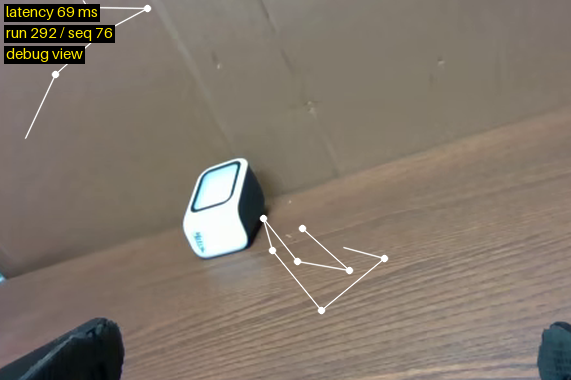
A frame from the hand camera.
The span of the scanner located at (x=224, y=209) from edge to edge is 122 millimeters.
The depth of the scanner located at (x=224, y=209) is 558 millimeters.
